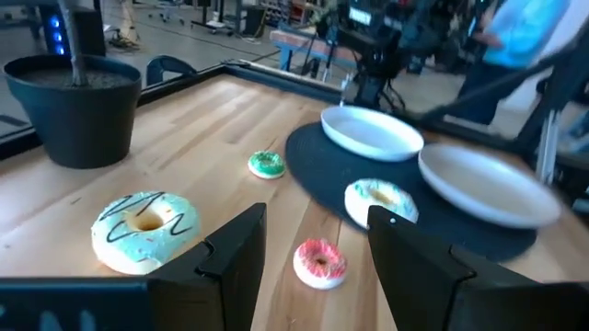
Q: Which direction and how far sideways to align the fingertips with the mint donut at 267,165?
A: Left by 0.05 meters.
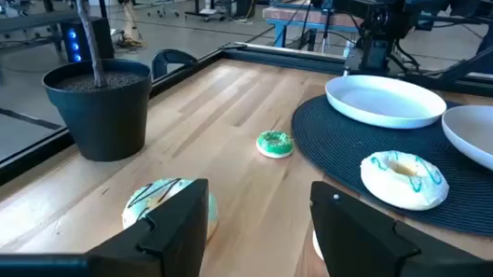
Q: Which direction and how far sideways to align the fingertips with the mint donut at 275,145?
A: Right by 0.04 meters.
